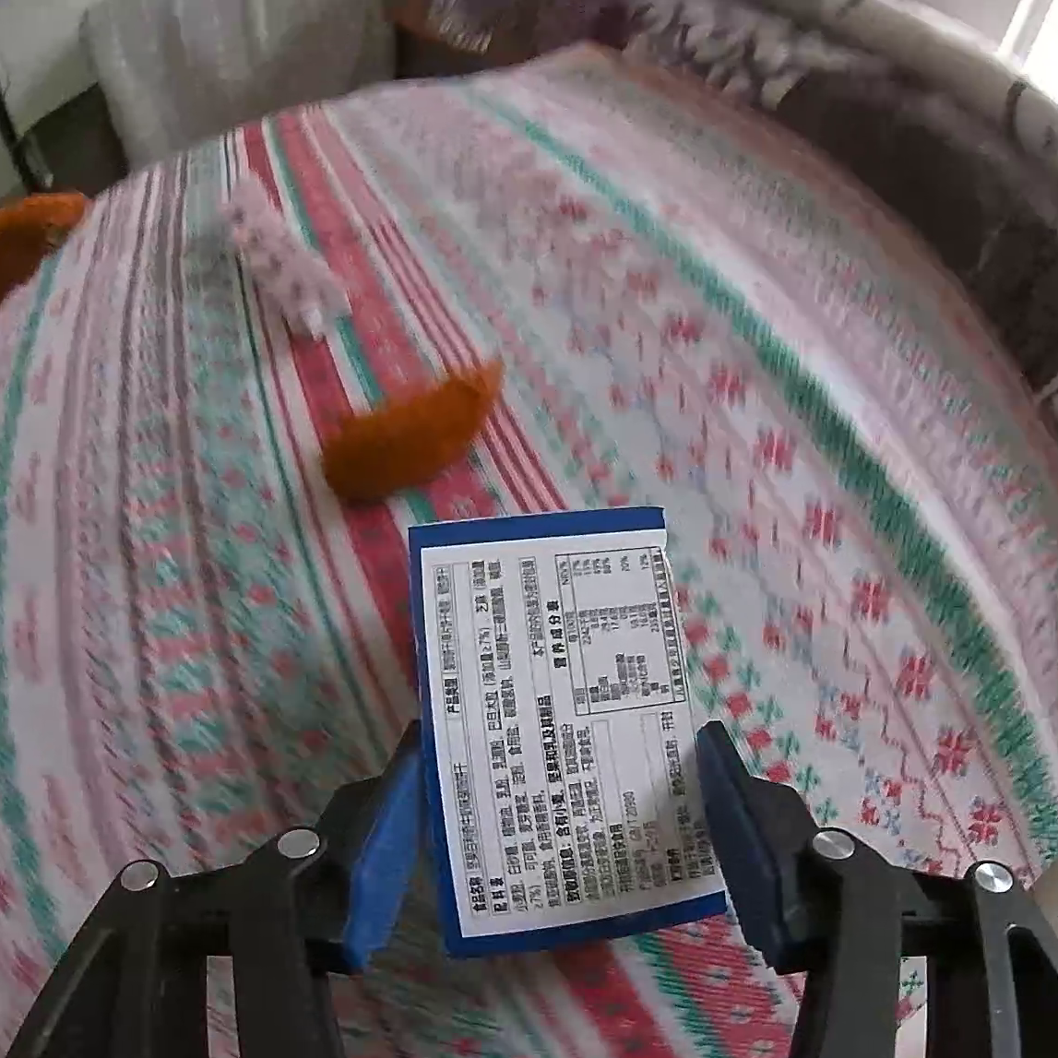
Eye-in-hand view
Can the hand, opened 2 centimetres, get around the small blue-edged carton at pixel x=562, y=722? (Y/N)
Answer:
N
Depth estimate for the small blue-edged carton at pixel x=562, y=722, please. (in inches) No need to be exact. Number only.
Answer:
4
